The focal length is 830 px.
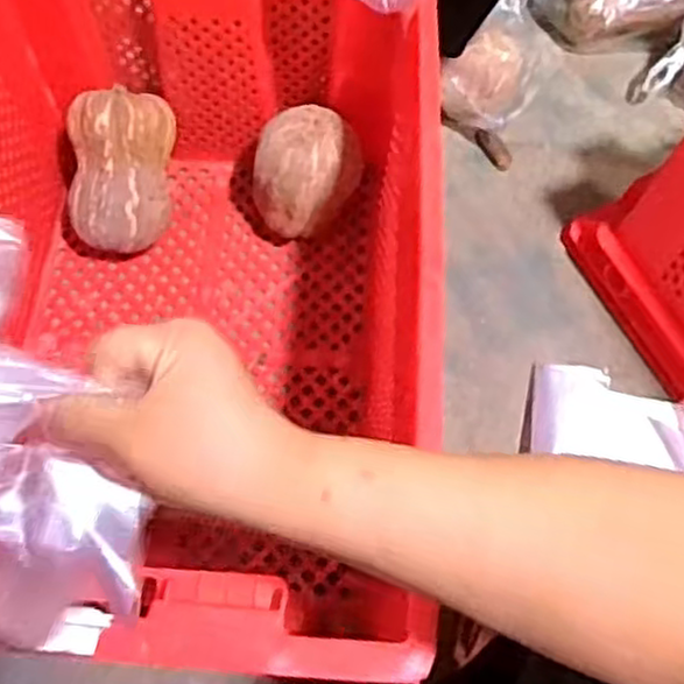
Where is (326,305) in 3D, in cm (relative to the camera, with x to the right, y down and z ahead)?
(-1.7, -4.1, 92.3)

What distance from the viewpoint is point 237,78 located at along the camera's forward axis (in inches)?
34.27

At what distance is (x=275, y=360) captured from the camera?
90.0cm

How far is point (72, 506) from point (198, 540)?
0.483 metres

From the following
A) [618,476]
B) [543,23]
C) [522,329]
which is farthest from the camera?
[543,23]

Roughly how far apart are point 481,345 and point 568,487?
61.0 centimetres

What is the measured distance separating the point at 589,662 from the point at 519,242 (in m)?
0.718

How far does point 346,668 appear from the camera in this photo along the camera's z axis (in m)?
0.481

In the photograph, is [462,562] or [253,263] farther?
[253,263]

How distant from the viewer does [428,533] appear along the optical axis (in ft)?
1.062

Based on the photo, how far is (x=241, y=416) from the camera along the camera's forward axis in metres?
0.332

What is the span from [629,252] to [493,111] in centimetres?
23.9

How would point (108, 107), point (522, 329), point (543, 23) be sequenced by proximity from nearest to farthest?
1. point (108, 107)
2. point (522, 329)
3. point (543, 23)

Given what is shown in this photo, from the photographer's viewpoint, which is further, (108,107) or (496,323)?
(496,323)

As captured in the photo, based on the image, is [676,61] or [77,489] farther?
[676,61]

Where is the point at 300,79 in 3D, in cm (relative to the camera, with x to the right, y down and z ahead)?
(-4.7, -29.6, 91.6)

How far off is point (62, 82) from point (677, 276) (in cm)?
68.0

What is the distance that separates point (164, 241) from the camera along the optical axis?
0.953 m

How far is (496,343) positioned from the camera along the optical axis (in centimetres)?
92.6

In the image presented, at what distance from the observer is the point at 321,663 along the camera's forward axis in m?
0.481

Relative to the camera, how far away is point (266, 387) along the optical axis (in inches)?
34.87

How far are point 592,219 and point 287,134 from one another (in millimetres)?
354

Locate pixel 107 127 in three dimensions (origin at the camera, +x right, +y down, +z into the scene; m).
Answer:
(-0.241, -0.221, 0.834)
